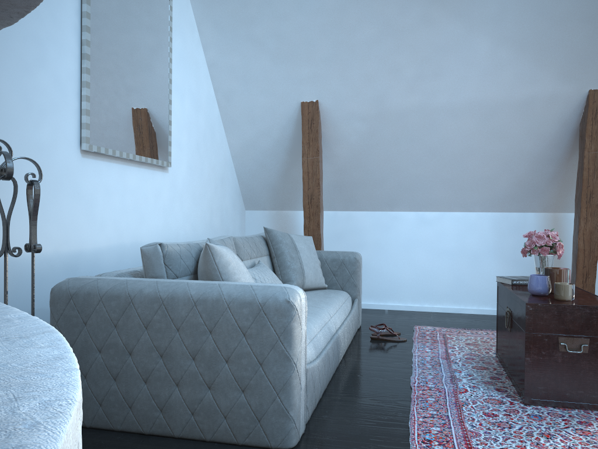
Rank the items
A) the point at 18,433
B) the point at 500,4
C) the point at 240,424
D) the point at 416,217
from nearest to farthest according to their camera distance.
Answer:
1. the point at 18,433
2. the point at 240,424
3. the point at 500,4
4. the point at 416,217

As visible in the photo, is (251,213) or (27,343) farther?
(251,213)

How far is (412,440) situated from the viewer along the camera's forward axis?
2054 millimetres

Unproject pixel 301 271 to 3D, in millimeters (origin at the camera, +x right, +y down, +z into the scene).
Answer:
(19, 340, 3751)

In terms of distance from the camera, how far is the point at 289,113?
4492 mm

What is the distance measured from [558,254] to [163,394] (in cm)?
232

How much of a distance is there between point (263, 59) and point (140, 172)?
152 cm

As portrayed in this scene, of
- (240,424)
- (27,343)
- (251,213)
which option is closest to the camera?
(27,343)

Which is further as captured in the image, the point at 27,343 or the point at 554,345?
the point at 554,345

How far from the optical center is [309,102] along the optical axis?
4379 mm

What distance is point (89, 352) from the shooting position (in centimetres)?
213

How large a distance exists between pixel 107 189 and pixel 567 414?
2620mm

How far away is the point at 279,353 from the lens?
1.96 meters

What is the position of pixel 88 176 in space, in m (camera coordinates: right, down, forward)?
(-1.13, -0.26, 2.79)

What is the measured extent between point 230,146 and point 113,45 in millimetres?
1959

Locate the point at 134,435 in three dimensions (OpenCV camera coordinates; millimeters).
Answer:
(-664, 849, 2084)

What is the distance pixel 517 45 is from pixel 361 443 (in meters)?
3.09

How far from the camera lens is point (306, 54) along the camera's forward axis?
411 cm

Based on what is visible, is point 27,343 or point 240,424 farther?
point 240,424

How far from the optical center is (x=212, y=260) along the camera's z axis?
89.0 inches

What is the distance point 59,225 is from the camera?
257cm

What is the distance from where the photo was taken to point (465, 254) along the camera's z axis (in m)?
4.86

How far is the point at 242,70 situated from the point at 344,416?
300 cm
